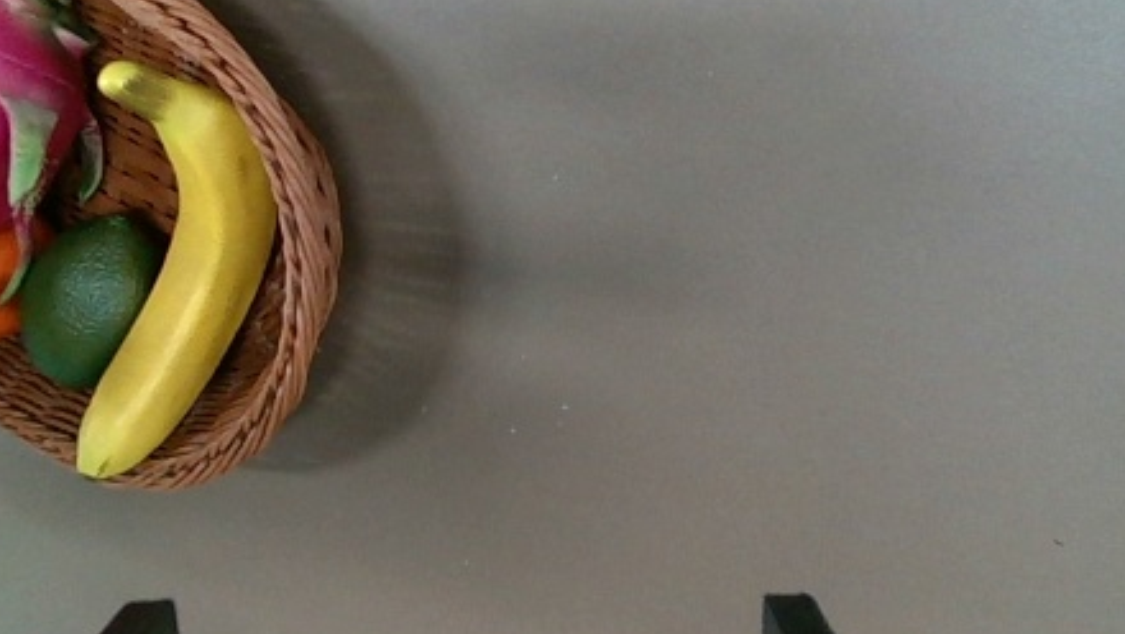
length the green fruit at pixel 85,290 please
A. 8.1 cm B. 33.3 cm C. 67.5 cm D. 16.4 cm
A
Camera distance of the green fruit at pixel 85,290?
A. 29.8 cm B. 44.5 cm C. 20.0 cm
B
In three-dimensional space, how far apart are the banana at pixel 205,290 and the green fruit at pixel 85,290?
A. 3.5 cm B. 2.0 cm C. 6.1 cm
C
